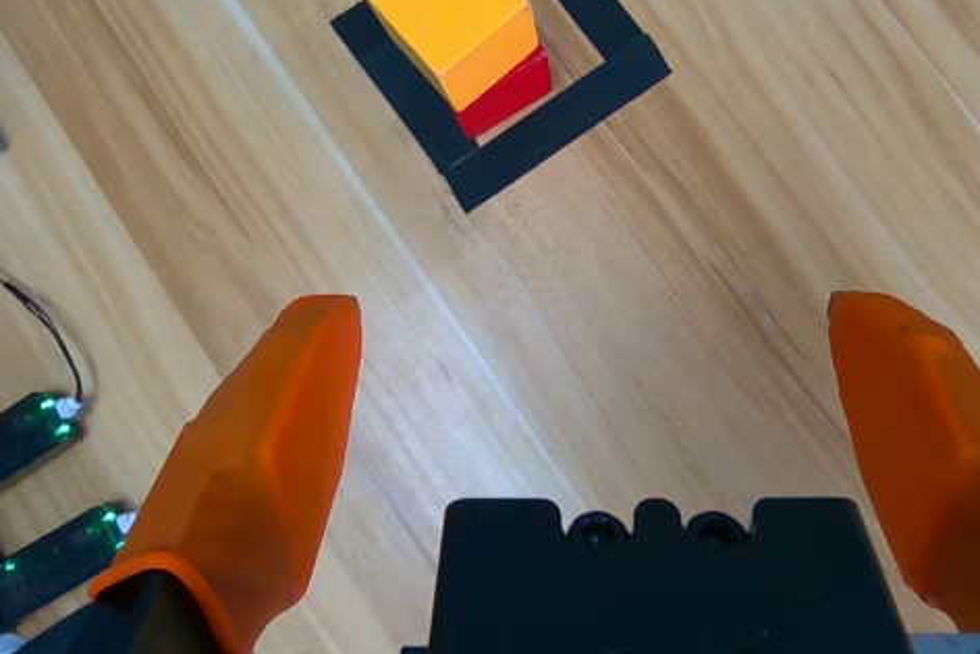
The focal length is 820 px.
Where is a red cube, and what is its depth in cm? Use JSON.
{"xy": [511, 92], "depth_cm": 31.1}
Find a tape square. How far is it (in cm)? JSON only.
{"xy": [599, 28], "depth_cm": 33.7}
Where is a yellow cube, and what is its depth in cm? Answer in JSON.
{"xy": [451, 11], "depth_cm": 25.7}
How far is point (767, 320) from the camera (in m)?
0.321
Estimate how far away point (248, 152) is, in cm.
33.8
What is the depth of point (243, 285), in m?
0.332
